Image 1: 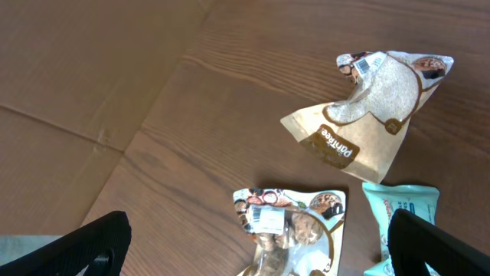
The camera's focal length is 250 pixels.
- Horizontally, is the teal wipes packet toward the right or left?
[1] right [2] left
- [1]
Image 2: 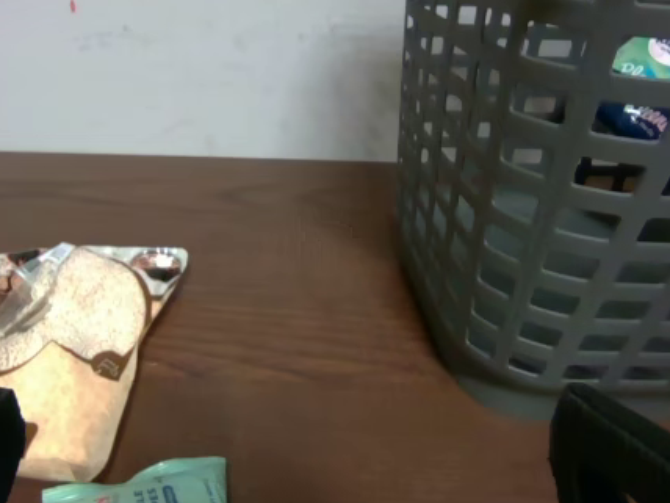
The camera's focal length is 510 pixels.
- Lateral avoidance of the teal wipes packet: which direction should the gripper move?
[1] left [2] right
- [2]
